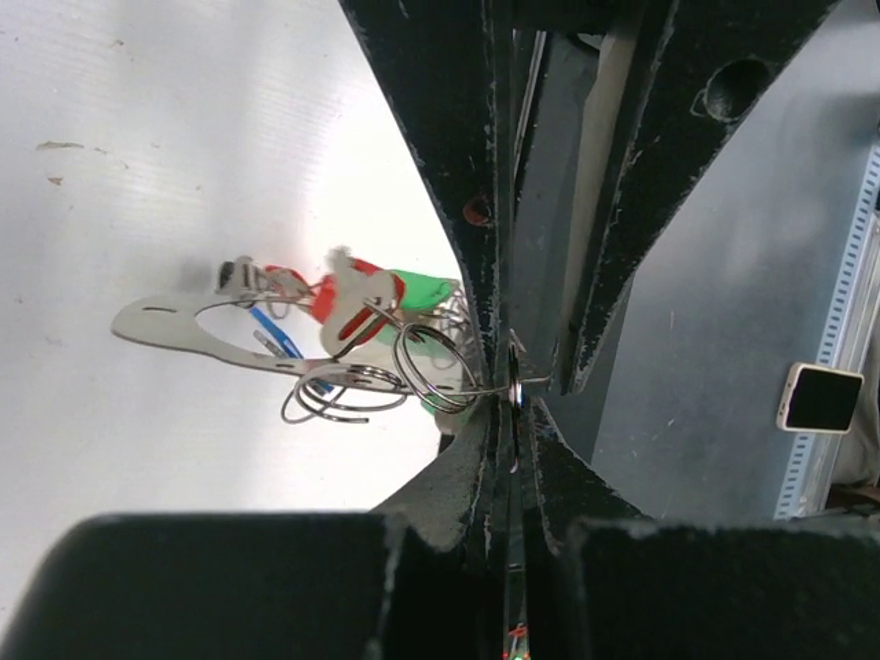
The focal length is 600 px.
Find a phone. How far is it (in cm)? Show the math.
Pixel: (821, 392)
Edge pixels: (813, 431), (826, 368)
Span in the image = sqrt((826 - 813)^2 + (431 - 368)^2) = 64 px
True span ≈ 7.9 cm
Depth = focal length * true span / span in the image = 600 * 7.9 / 64 = 74.1 cm
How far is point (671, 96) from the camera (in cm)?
7.7
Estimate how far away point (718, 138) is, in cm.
8.2
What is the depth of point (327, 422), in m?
0.38
